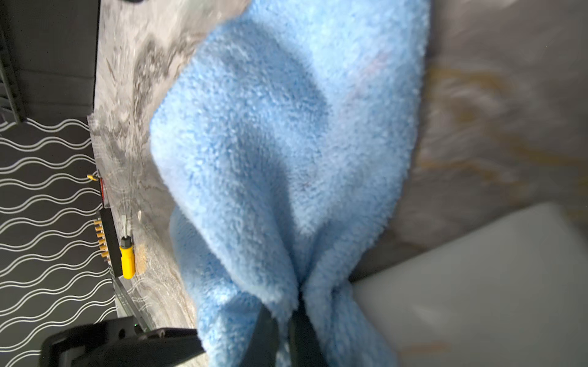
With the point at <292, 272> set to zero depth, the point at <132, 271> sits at 29 centimetres.
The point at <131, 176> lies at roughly 30 centimetres from the camera.
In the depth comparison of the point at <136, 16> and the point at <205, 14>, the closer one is the point at <205, 14>.
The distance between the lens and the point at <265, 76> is 7 centimetres.
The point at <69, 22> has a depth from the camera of 28 centimetres.
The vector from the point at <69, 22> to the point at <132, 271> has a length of 37 centimetres.
